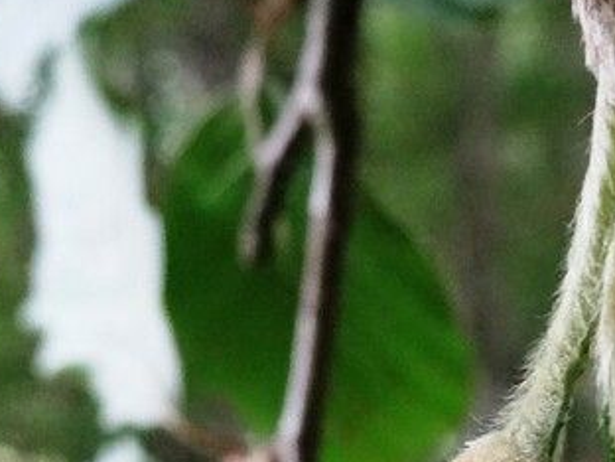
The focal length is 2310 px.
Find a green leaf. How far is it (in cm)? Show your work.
Pixel: (261, 308)
Edge pixels: (174, 166), (438, 451)
Span in pixels = √((438 - 174)² + (451 - 166)²) = 388 px
Physical span ≈ 2.8 cm
Distance from the camera = focal length × physical span / span in pixels = 2310 × 2.8 / 388 = 16.7 cm
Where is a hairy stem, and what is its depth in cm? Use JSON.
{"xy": [580, 283], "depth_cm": 9.4}
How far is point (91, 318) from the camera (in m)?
0.177
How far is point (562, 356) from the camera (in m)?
0.095
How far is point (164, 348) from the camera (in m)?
0.168
